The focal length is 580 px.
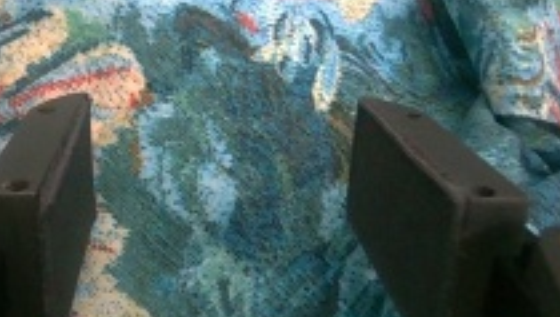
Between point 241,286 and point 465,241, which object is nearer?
point 465,241

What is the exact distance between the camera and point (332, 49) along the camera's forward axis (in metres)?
0.139

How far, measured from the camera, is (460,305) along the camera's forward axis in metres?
0.076

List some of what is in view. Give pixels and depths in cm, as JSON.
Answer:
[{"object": "fabric", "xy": [246, 38], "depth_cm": 12.5}]

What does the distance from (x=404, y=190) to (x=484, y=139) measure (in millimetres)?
48

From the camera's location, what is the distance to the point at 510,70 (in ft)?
0.415

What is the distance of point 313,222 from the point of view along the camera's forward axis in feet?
0.371

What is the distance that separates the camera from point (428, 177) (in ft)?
0.254

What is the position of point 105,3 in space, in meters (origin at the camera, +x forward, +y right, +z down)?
(0.106, -0.034, -0.030)

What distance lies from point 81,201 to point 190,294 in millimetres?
30

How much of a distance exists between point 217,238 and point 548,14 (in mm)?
86

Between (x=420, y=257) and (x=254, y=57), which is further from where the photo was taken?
(x=254, y=57)

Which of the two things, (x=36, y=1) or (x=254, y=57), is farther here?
(x=254, y=57)

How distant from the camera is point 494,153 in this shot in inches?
4.52

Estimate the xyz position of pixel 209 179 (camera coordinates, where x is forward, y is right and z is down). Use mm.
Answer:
(106, -13, 4)

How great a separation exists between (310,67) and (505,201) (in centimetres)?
6.8

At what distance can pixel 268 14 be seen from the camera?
137 mm

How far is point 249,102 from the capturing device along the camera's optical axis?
0.114m
